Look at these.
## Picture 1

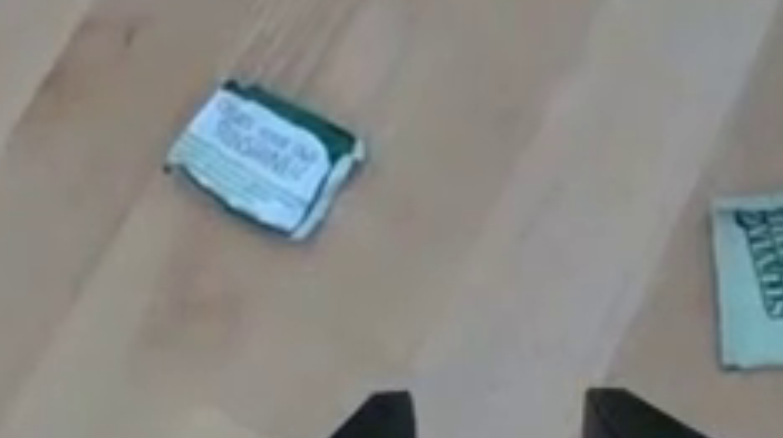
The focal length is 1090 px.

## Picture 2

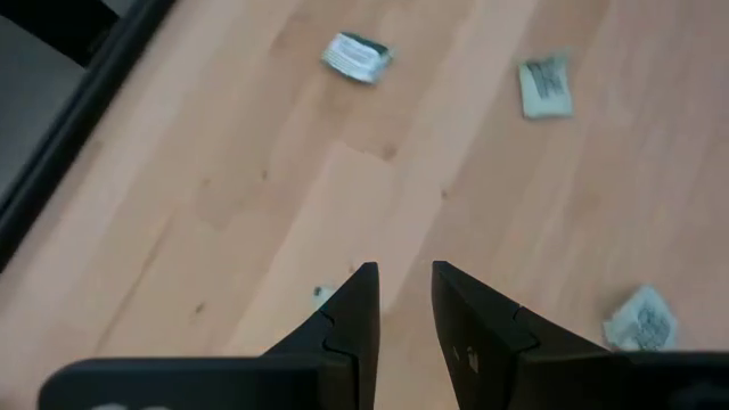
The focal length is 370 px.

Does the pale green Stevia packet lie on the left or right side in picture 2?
right
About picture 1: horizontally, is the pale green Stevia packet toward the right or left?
left
